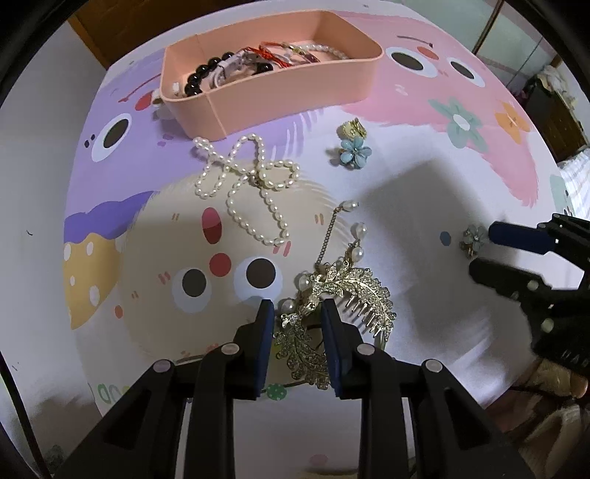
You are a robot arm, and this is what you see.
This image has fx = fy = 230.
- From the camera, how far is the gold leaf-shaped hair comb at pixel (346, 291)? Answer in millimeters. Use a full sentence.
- The z-distance from the camera to the gold leaf-shaped hair comb at pixel (346, 291) is 131 millimeters.
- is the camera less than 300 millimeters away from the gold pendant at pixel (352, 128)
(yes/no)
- Yes.
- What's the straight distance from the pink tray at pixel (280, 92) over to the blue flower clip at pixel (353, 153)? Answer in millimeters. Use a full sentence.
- In the real scene, the pink tray at pixel (280, 92) and the blue flower clip at pixel (353, 153) are separated by 67 millimeters, point to point.
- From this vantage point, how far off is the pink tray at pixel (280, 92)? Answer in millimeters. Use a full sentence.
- From the look of it, the pink tray at pixel (280, 92) is 129 millimeters from the camera.
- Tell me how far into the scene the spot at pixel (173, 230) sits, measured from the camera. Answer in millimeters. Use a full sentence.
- The z-distance from the camera to the spot at pixel (173, 230) is 143 millimeters.
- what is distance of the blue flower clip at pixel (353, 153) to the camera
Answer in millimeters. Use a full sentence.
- The depth of the blue flower clip at pixel (353, 153) is 136 millimeters.
